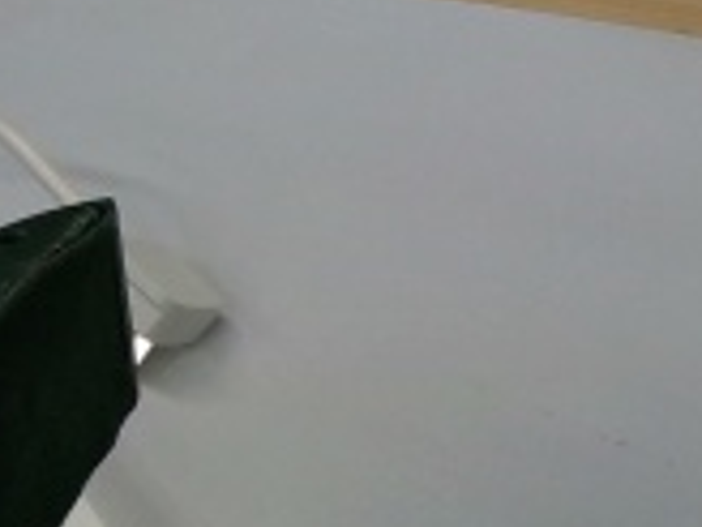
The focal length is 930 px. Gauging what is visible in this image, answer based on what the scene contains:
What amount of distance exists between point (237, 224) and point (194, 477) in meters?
0.12

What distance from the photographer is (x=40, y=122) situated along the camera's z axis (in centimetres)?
46.9

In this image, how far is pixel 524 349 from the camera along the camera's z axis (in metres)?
0.30

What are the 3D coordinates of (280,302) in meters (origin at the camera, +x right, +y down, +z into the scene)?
(-0.024, 0.013, 0.338)

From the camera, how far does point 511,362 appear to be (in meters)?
0.30

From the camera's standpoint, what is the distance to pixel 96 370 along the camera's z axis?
0.09 meters

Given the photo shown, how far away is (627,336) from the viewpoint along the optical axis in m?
0.29

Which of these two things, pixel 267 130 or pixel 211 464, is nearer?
pixel 211 464

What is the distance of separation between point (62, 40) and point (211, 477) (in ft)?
1.10

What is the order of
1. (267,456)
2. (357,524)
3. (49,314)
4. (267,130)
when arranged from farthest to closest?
(267,130)
(267,456)
(357,524)
(49,314)

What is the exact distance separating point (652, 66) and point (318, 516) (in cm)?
26.0

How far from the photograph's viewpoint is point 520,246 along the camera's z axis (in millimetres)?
336

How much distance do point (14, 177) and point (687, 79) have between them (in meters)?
0.30

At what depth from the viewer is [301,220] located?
0.37m

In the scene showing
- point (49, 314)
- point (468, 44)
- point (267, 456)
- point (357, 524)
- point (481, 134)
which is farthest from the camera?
point (468, 44)

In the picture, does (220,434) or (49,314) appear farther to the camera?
(220,434)

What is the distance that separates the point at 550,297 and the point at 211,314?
0.11m

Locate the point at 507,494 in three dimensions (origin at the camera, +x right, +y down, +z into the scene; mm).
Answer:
(44, 64, 261)

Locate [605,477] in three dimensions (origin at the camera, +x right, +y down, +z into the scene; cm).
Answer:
(7.1, 5.9, 25.8)

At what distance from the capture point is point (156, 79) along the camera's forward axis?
48.2cm

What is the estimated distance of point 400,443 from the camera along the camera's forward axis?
28.2 centimetres

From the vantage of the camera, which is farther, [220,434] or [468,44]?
[468,44]
